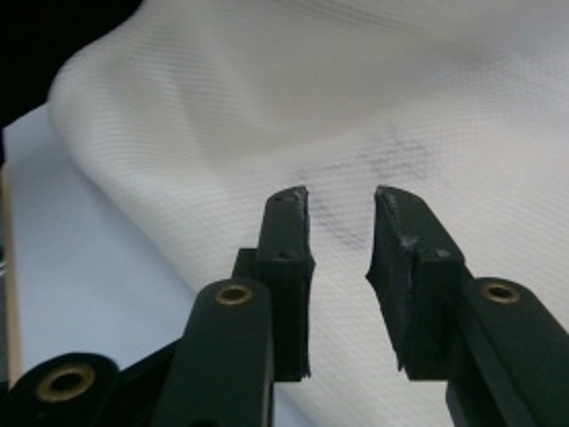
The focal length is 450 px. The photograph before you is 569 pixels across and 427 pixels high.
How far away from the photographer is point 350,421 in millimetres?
182

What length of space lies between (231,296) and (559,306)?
17.1 cm

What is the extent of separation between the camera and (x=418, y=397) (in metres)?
0.180

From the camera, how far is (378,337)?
19.9 centimetres

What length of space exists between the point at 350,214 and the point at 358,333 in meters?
0.068

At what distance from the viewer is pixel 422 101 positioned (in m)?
0.280

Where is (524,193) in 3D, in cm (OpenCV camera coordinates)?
(12.4, -1.0, 22.1)

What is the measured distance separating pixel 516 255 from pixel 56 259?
27.0 centimetres

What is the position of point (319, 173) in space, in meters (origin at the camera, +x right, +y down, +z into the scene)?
(0.021, -0.024, 0.266)

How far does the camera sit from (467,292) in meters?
0.072

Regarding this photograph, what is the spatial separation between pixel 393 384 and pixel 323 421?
33 mm

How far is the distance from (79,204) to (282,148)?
0.149 metres

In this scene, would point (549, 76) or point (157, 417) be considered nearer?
point (157, 417)

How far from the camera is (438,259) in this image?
3.04 inches

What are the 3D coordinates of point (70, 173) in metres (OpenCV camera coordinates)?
(-0.158, -0.030, 0.343)

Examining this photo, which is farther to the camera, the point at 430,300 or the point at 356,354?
the point at 356,354

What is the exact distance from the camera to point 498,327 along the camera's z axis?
0.208ft

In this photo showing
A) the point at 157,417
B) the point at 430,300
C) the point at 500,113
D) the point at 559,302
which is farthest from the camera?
the point at 500,113

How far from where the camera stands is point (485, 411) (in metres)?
0.066

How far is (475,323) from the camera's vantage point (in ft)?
0.216

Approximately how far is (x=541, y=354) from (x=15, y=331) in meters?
0.290

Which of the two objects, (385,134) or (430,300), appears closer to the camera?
(430,300)

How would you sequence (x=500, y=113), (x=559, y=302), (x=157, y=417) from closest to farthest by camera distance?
(x=157, y=417) < (x=559, y=302) < (x=500, y=113)
